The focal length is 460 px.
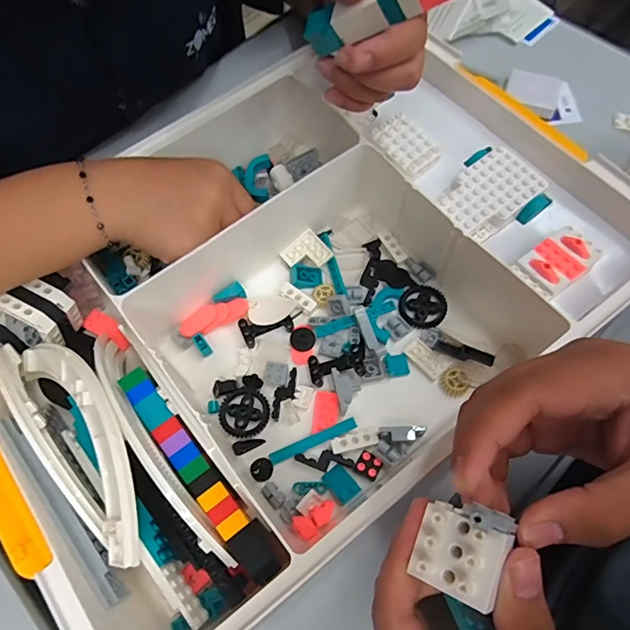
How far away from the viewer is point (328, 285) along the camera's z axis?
36.3cm

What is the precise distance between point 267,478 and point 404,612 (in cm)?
15.0

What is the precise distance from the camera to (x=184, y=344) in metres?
0.34

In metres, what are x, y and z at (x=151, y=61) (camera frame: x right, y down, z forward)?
(-0.139, -0.214, 0.414)

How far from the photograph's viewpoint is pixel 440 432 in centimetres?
31.5

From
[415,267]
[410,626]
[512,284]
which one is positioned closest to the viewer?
[410,626]

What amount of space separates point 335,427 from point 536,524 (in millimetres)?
157

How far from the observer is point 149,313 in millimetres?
353

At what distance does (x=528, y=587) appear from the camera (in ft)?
0.52

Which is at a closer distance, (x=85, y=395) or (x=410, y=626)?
(x=410, y=626)

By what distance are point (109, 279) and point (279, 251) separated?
0.434 ft

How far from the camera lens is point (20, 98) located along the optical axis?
35.3cm

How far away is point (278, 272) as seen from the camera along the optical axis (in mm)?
376

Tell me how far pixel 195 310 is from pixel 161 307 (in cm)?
2.7

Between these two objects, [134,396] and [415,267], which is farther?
[415,267]

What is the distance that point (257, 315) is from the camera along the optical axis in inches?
13.79

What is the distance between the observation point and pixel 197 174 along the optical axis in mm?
308

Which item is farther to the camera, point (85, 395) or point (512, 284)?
point (512, 284)

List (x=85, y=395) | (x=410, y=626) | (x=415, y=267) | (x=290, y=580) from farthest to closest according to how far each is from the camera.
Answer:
(x=415, y=267) > (x=85, y=395) > (x=290, y=580) > (x=410, y=626)

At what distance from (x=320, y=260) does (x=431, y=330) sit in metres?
0.10

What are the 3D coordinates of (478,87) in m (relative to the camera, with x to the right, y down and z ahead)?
(0.123, -0.169, 0.364)

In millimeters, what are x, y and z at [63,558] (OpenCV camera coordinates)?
(-131, 127, 227)

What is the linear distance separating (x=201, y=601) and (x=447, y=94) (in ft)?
1.32
